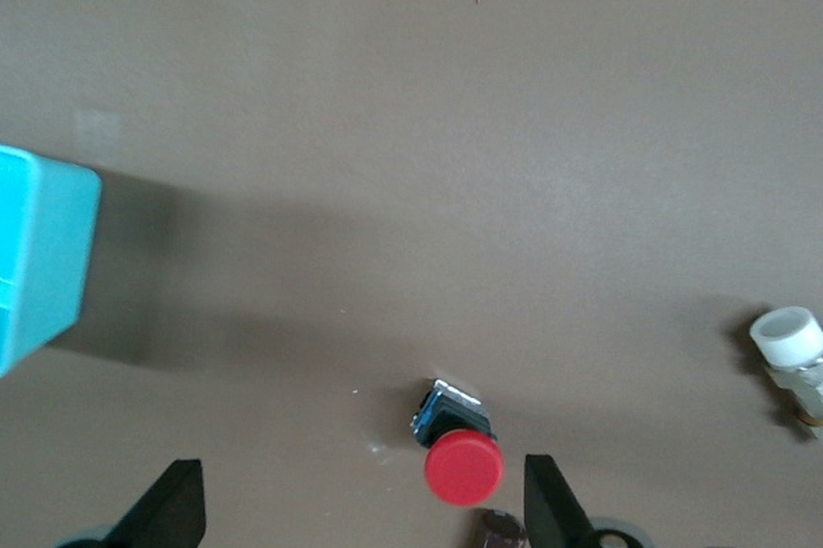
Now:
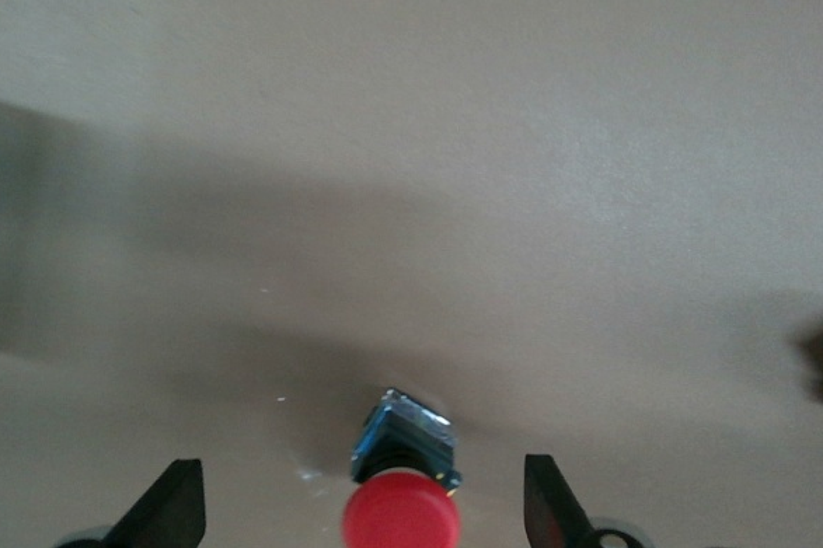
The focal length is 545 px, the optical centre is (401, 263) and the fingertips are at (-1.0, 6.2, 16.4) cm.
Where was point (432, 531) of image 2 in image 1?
[487, 469]
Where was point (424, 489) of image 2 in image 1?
[479, 441]
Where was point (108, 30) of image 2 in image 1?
[224, 124]
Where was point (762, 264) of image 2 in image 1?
[699, 277]
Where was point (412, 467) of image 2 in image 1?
[467, 428]
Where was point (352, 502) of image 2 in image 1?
[429, 453]
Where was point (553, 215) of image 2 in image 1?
[550, 248]
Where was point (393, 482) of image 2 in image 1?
[456, 438]
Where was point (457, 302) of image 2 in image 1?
[483, 313]
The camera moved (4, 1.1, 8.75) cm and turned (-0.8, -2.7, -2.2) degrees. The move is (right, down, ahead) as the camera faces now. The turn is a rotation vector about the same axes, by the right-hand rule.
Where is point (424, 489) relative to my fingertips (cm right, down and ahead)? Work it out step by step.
Same point in image 1: (479, 441)
Lens distortion: small
Without the rotation = (479, 441) rotated by (0.8, 2.7, 2.2) degrees = (498, 437)
Disparity in x = 498 − 424 = 74 px
Pixels from centre = 498 − 401 = 97 px
Depth = (focal length × move right − pixels from centre × move ahead) ÷ disparity = (545 × 4 − 97 × 8.75) ÷ 74 = (2180 − 848.75) ÷ 74 = 1331.25 ÷ 74 = 18.0 cm
Right of the camera = (x − centre x) × depth ÷ focal length = (424 − 401) × 18.0 ÷ 545 = 0.8 cm
Down from the camera = (y − centre y) × depth ÷ focal length = (489 − 263) × 18.0 ÷ 545 = 7.5 cm
From the fingertips = (right, down, depth) − fingertips = (0.8, 7.5, 18.0) − (-1.0, 6.2, 16.4) = (1.8, 1.3, 1.6) cm
If I closed now, would that point be between the fingertips? maybe
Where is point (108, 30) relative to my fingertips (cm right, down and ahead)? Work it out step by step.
Same point in image 1: (224, 124)
Lens distortion: small
Without the rotation = (224, 124) rotated by (0.8, 2.7, 2.2) degrees = (257, 112)
Disparity in x = 257 − 108 = 149 px
Pixels from centre = 257 − 401 = -144 px
Depth = (focal length × move right − pixels from centre × move ahead) ÷ disparity = (545 × 4 − (-144) × 8.75) ÷ 149 = (2180 − (-1260)) ÷ 149 = 3440 ÷ 149 = 23.1 cm
Right of the camera = (x − centre x) × depth ÷ focal length = (108 − 401) × 23.1 ÷ 545 = -12.4 cm
Down from the camera = (y − centre y) × depth ÷ focal length = (30 − 263) × 23.1 ÷ 545 = -9.9 cm
From the fingertips = (right, down, depth) − fingertips = (-12.4, -9.9, 23.1) − (-1.0, 6.2, 16.4) = (-11.4, -16.1, 6.7) cm
If I closed now, would that point be between the fingertips? no
